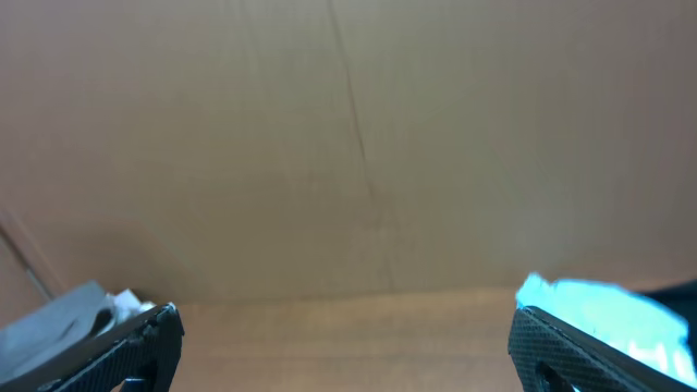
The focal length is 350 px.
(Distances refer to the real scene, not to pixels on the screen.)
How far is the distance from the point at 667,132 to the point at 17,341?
110.1 centimetres

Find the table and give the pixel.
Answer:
(349, 348)

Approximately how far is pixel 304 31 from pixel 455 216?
375 millimetres

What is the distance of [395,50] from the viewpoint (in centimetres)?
50.5

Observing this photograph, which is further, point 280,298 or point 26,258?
point 26,258

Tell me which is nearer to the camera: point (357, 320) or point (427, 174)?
point (427, 174)

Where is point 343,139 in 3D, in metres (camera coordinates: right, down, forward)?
(-0.003, -0.089, 0.574)

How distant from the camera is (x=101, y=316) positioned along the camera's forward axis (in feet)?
1.996

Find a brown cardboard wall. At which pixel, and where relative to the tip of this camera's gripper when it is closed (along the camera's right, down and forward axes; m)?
(359, 142), offset (0.024, -0.119, 0.476)

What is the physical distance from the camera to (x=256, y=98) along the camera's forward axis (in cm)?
57.5

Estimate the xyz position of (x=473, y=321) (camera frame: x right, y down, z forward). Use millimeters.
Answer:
(198, 197, 545)

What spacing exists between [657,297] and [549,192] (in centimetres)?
20.4

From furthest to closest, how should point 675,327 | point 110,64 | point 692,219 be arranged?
point 110,64
point 692,219
point 675,327

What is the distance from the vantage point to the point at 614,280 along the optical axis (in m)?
0.568

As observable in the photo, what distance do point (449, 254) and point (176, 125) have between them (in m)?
0.529

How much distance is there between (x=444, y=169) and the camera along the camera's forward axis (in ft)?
1.839

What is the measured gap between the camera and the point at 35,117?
68.0 centimetres

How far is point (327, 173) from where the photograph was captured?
1.978ft

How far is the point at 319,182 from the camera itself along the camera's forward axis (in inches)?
24.09
